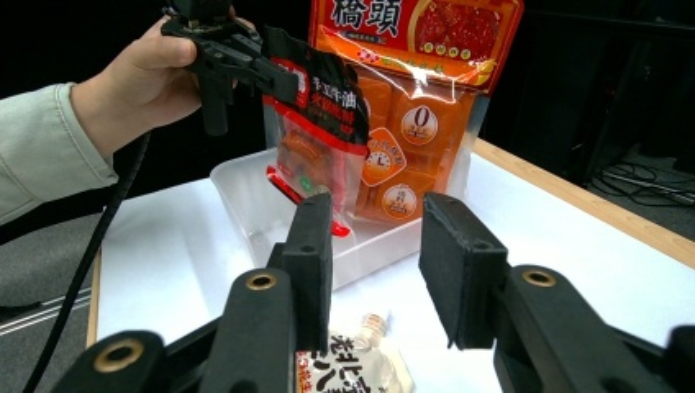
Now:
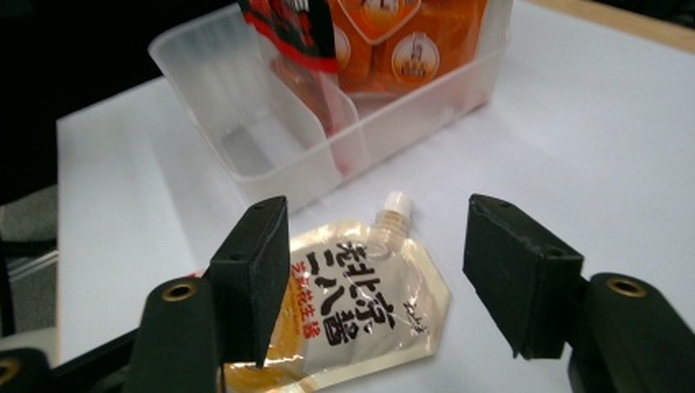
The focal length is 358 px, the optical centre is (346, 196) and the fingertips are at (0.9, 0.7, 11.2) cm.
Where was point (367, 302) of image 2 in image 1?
[351, 383]
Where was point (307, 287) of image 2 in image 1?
[307, 368]
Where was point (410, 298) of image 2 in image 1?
[383, 383]
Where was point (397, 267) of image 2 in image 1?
[375, 359]
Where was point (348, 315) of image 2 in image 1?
[336, 391]
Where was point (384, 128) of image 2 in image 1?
[373, 251]
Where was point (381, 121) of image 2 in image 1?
[372, 246]
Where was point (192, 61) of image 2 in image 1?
[236, 181]
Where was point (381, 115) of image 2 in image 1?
[372, 242]
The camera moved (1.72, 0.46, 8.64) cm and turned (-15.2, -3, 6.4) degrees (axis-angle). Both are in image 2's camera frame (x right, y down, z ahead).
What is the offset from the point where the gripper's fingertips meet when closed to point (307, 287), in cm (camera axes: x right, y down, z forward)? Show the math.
Same point in image 1: (307, 368)
Lens distortion: small
With the camera's turn undone = (307, 368) rotated by (15.2, 3, -6.4) degrees = (341, 264)
Parallax in x = 341 - 307 = 34 px
Pixels from centre = 341 - 346 = -5 px
Depth = (focal length × move right - pixels from centre × move ahead) / parallax = (358 × 1.72 - (-5) × 8.64) / 34 = (615.76 - (-43.2)) / 34 = 658.96 / 34 = 19.4 cm
Right of the camera = (x - centre x) × depth / focal length = (307 - 346) × 19.4 / 358 = -2.1 cm
Down from the camera = (y - centre y) × depth / focal length = (287 - 196) × 19.4 / 358 = 4.9 cm
From the fingertips = (right, down, depth) - fingertips = (-2.1, 4.9, 19.4) - (0.9, 0.7, 11.2) = (-3.0, 4.2, 8.2) cm
Would closing now pinch that exact spot? no
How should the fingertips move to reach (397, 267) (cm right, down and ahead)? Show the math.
Same point in image 1: (375, 359)
Lens distortion: small, but the shift is too small to rely on once the turn is undone
Depth by eye ≈ 20.0 cm
Right of the camera = (x - centre x) × depth / focal length = (397 - 346) × 20.0 / 358 = 2.8 cm
Down from the camera = (y - centre y) × depth / focal length = (267 - 196) × 20.0 / 358 = 4.0 cm
From the fingertips = (right, down, depth) - fingertips = (2.8, 4.0, 20.0) - (0.9, 0.7, 11.2) = (1.9, 3.3, 8.8) cm
Would closing now pinch that exact spot? no
